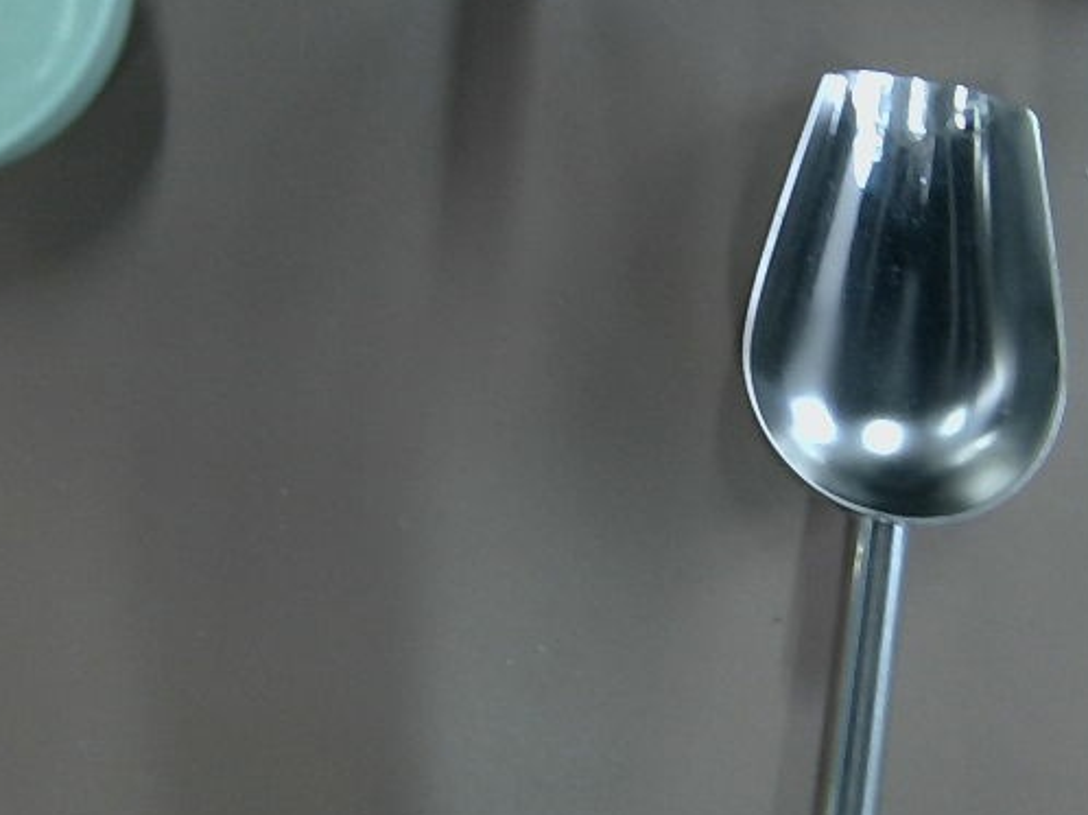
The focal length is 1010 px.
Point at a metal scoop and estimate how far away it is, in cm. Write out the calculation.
Location: (901, 331)
Endpoints: (783, 458), (1043, 458)
Size in pixels = 1043 − 783 = 260 px
True size ≈ 7.6 cm
Distance = focal length × true size ÷ size in pixels = 1010 × 7.6 ÷ 260 = 29.5 cm
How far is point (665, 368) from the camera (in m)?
0.335
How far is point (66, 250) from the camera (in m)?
0.328
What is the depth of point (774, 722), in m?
0.340
